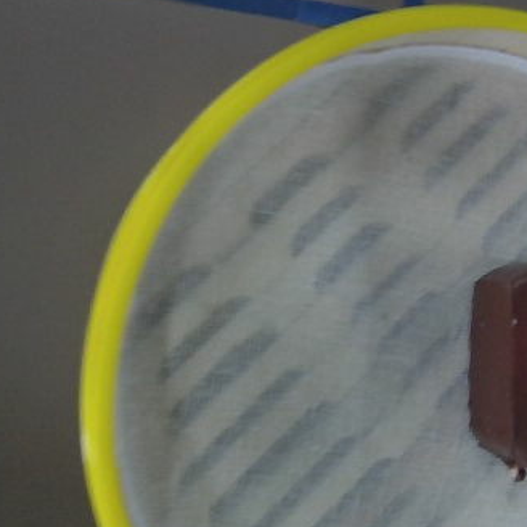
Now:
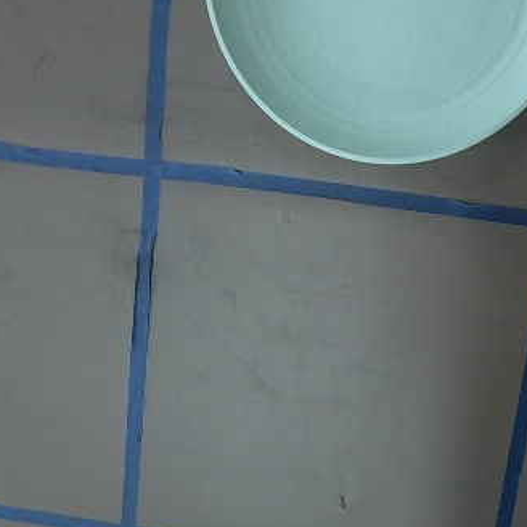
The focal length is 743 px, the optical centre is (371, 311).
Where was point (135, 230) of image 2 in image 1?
out of view
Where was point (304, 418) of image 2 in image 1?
out of view
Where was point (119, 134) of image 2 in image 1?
out of view
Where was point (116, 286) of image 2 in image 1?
out of view
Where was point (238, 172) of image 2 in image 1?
out of view
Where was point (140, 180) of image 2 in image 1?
out of view
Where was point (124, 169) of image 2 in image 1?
out of view
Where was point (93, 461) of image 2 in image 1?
out of view
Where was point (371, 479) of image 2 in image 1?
out of view
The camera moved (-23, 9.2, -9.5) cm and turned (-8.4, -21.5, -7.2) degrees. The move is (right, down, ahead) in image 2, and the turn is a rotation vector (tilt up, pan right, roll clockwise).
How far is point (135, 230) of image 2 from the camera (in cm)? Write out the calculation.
In image 1: out of view, so can't triangulate
Depth ≈ 44.6 cm
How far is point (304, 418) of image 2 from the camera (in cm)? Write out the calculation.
In image 1: out of view, so can't triangulate
Depth ≈ 46.5 cm
